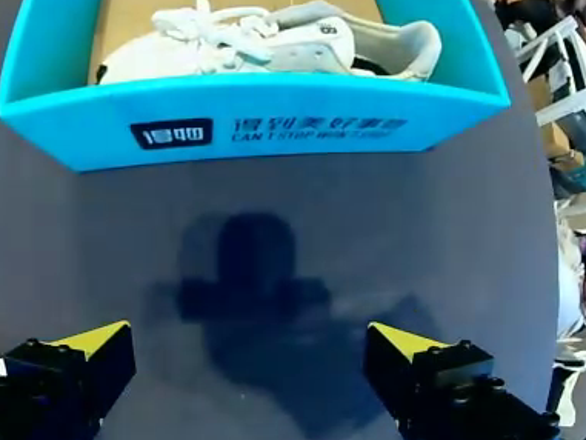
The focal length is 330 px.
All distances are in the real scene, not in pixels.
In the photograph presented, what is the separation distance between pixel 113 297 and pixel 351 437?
29.1cm

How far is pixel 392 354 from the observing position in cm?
9.2

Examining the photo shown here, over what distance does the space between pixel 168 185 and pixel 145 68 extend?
109mm

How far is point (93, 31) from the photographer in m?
0.258

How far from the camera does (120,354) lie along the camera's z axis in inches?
3.56

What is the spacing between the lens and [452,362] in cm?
7.3

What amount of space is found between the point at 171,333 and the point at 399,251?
0.240 m

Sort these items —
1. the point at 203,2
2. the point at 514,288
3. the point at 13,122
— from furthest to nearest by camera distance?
the point at 514,288 → the point at 203,2 → the point at 13,122

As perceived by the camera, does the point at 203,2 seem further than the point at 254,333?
No

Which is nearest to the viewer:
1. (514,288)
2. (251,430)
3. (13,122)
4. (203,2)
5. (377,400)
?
(13,122)

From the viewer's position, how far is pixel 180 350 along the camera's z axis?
0.871 feet

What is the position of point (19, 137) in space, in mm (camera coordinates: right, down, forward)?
(-280, -85, 238)

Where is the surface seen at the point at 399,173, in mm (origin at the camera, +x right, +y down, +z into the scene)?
(117, -50, 339)

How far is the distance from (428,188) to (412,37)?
17.2 cm

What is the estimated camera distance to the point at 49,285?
23.8 centimetres

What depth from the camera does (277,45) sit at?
204 mm

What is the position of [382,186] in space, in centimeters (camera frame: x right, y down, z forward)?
(9.4, -3.4, 33.2)

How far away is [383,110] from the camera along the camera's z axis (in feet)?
0.709

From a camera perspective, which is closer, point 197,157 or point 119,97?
point 119,97

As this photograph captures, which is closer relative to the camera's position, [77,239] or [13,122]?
[13,122]

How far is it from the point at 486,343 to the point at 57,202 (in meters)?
0.530

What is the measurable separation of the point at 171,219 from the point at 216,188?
0.162 feet

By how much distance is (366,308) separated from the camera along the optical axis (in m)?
0.315
